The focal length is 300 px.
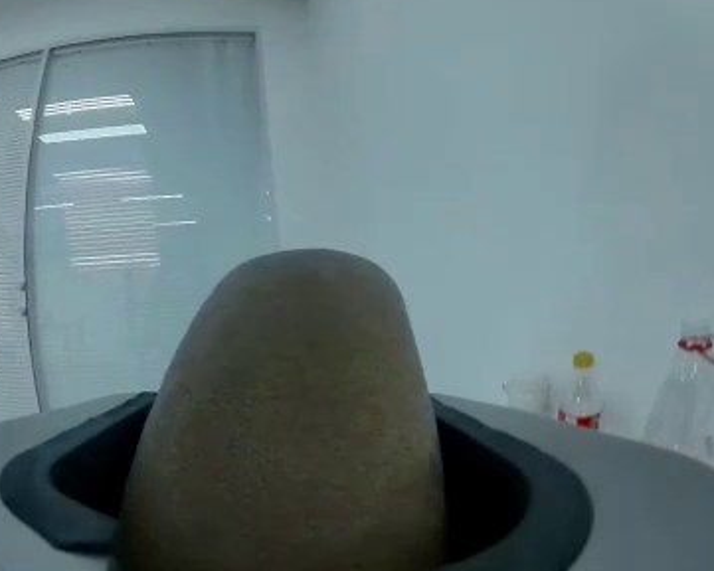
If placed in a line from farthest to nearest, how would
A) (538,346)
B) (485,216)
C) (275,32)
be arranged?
(275,32) → (485,216) → (538,346)

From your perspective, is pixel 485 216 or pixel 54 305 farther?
pixel 54 305

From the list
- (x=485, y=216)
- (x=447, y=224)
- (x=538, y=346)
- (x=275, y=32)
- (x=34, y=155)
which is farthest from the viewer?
(x=275, y=32)

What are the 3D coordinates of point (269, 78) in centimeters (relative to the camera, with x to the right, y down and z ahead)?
(-37.0, -97.4, 115.8)

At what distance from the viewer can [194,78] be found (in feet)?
3.38

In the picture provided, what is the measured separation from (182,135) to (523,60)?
1224 millimetres

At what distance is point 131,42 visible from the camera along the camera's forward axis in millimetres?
884

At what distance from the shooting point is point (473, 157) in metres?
0.56

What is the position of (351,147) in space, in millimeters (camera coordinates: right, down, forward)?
(-7, -494, 1011)

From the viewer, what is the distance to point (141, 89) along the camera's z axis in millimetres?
932

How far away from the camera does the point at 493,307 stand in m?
0.57

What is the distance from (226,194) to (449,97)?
918 millimetres

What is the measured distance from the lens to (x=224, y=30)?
1.06 metres

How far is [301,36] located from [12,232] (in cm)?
168.9

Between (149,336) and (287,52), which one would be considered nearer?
(149,336)

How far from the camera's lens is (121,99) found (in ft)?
2.94

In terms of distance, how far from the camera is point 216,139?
3.554ft

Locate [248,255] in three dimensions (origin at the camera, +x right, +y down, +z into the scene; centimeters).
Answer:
(-43.8, -11.7, 115.0)

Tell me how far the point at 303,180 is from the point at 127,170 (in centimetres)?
76.4

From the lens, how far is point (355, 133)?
970 mm

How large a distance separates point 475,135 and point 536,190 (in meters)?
0.17

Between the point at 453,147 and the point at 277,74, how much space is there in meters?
1.07
